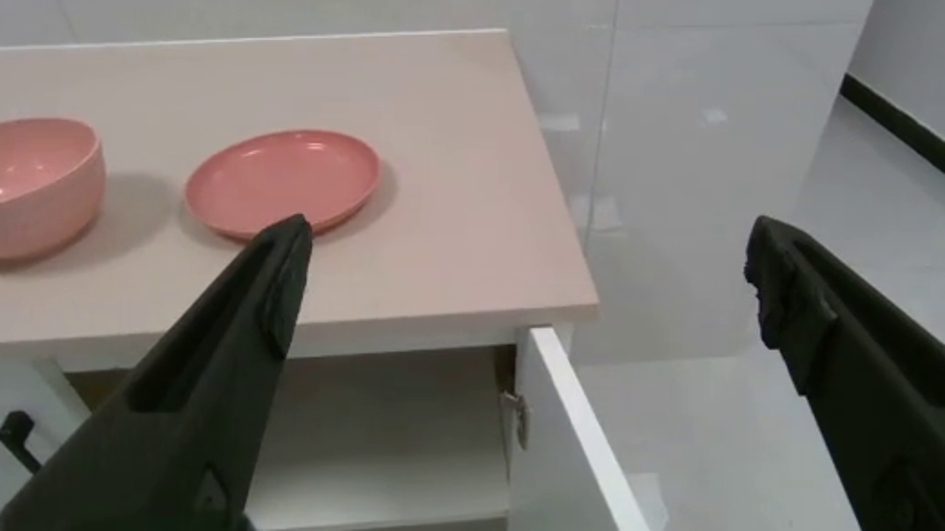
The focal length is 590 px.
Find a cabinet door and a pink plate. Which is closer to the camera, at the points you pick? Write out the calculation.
Cabinet door: at (577, 457), depth ≈ 36.9 cm
Pink plate: at (283, 180), depth ≈ 54.9 cm
Comparison: 36.9 < 54.9
Answer: cabinet door
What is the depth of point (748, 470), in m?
1.108
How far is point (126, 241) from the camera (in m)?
0.481
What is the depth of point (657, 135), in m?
1.037
